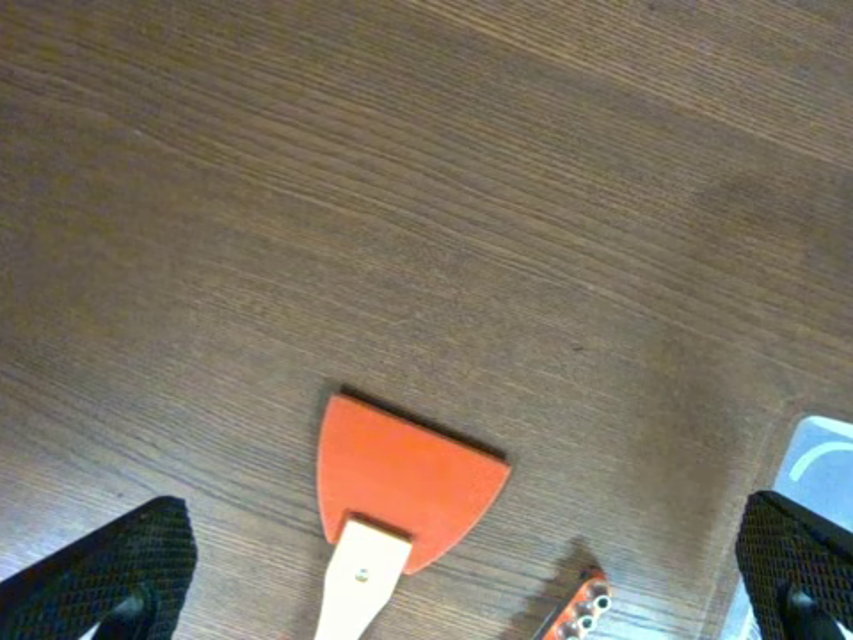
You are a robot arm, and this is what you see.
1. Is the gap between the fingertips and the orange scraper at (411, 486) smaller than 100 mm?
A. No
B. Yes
A.
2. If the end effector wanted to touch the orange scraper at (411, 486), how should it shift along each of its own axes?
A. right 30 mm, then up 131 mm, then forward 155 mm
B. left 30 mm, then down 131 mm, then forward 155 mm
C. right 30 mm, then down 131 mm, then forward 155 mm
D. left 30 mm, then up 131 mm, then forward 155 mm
B.
